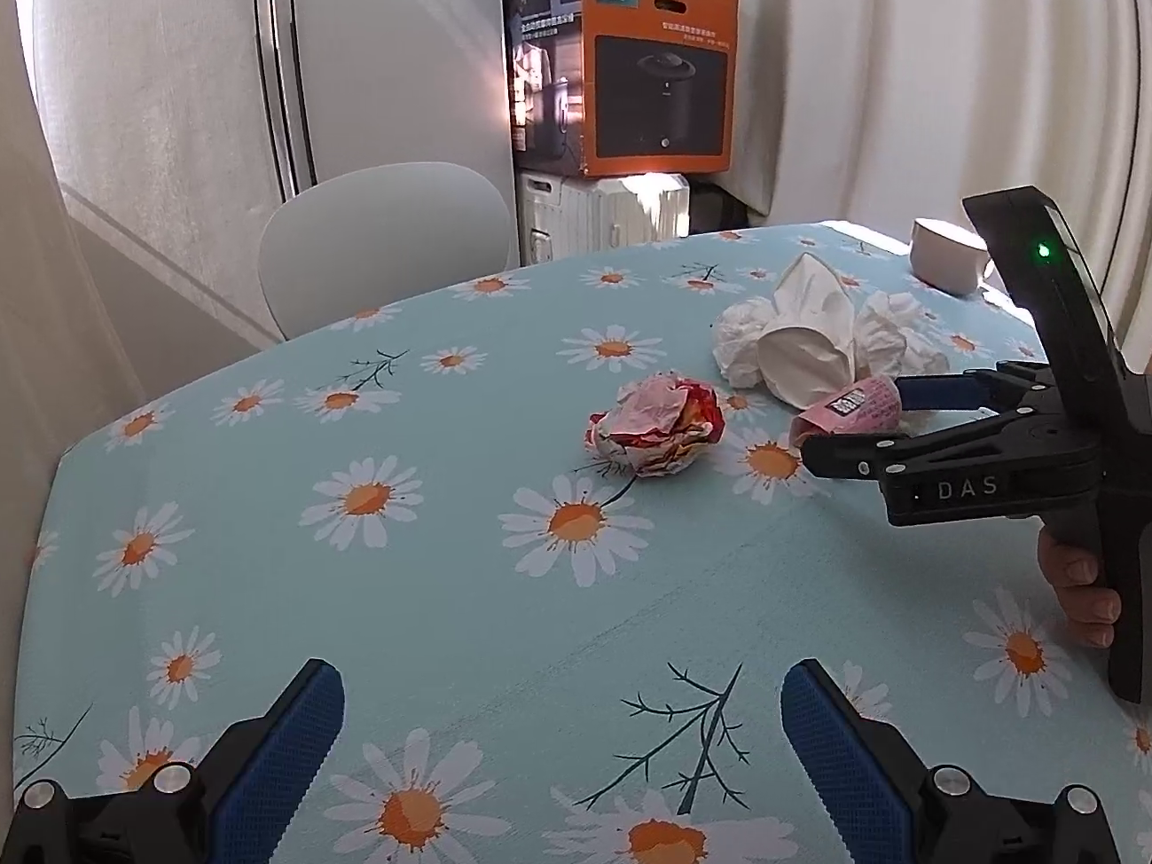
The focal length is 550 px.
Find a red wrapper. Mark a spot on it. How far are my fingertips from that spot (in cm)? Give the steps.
Where the fingertips would meet: pixel (559, 654), depth ≈ 13.1 cm
Red wrapper: pixel (662, 420), depth ≈ 22.0 cm
Ahead = object depth − fingertip depth = 22.0 − 13.1 = 8.9 cm
Right of the fingertips ≈ 4.2 cm
Down from the fingertips ≈ -7.2 cm
Distance = √(ahead² + right² + down²) = √(8.9² + 4.2² + (-7.2)²) = 12.2 cm
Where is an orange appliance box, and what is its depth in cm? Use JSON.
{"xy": [638, 60], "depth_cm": 79.5}
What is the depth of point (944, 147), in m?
0.655
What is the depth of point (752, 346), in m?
0.275
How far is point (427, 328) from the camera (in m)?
0.373
